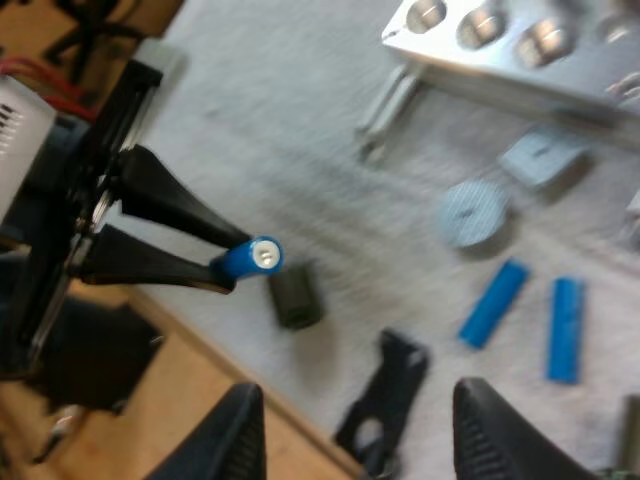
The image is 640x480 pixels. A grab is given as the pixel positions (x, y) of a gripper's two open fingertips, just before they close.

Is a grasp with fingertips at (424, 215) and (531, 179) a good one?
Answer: No

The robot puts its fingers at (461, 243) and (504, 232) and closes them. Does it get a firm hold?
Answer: No

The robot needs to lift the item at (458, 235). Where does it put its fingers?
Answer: [[439, 241], [525, 212]]

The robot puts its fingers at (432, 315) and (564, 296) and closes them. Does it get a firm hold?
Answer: No

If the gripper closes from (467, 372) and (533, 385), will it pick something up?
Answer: No

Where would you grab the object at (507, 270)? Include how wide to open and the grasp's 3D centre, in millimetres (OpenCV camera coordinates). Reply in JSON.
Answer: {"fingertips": [[471, 293], [521, 321]], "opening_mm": 39, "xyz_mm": [111, 38, 405]}

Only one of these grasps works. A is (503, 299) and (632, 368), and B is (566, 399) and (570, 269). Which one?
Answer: B

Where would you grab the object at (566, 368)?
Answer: [[534, 329], [600, 334]]

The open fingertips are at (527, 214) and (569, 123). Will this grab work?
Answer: No

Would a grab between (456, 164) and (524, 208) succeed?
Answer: No

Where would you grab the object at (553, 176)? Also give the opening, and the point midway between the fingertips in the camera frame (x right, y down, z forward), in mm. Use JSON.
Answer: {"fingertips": [[514, 140], [586, 199]], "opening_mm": 71, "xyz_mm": [150, -56, 418]}

